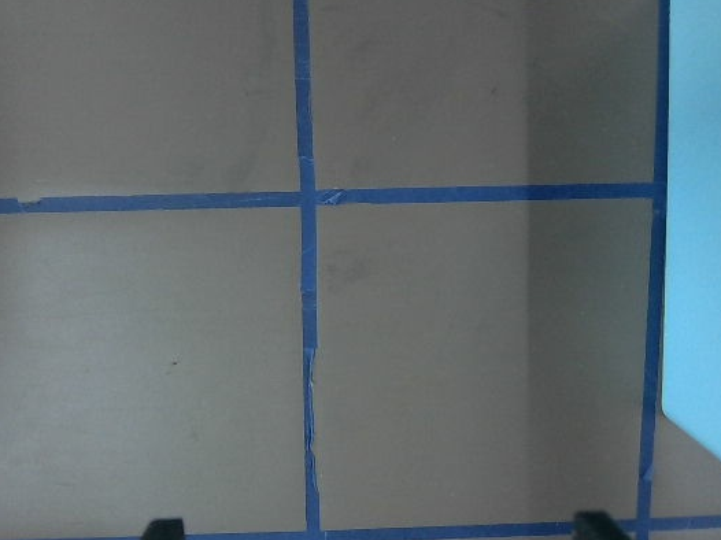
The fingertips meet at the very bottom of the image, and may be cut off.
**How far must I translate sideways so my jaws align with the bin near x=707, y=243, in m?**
Right 0.216 m.

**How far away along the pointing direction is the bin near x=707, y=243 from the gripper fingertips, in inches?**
~8.9 in.

